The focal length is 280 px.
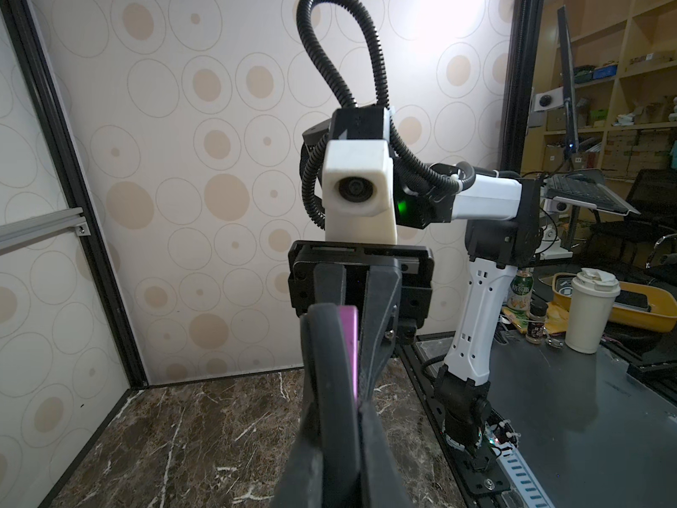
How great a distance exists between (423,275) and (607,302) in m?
0.761

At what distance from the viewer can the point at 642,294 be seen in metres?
1.090

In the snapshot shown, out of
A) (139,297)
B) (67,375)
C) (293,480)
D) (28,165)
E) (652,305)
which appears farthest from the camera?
(652,305)

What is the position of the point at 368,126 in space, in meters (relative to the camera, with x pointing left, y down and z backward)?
(-0.015, -0.060, -0.144)

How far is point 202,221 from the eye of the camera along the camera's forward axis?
2.273 feet

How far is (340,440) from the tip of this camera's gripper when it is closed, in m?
0.021

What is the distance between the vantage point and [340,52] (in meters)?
0.615

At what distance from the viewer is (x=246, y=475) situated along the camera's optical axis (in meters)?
0.514

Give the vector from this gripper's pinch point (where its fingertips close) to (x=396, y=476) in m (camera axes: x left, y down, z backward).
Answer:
(-0.014, -0.004, 0.030)

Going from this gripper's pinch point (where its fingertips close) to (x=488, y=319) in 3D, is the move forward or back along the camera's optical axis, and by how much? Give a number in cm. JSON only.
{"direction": "forward", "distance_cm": 37.7}

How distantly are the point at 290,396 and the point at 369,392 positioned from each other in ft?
1.965

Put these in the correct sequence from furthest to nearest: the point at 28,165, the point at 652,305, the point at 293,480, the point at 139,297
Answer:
the point at 652,305 → the point at 139,297 → the point at 28,165 → the point at 293,480

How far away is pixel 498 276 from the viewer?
45.6cm

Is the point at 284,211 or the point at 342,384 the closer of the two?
the point at 342,384

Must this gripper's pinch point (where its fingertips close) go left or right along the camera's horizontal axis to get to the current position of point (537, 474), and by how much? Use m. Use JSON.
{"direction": "right", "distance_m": 0.343}

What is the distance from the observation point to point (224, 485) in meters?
0.503

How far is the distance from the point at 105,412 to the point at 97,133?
0.607 metres

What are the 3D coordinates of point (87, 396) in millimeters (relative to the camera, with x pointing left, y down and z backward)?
(564, 299, -636)

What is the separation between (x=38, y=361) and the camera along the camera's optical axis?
0.537 meters

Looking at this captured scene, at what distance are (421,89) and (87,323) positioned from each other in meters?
0.919

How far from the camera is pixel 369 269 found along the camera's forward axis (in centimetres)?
18.1

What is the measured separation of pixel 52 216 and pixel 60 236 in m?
0.057

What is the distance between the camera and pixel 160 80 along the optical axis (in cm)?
59.9

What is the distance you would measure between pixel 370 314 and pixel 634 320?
134.5 cm

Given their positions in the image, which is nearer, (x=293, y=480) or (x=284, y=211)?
(x=293, y=480)

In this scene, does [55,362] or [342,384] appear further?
[55,362]

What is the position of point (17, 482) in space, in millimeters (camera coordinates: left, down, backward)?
(551, 366, -485)
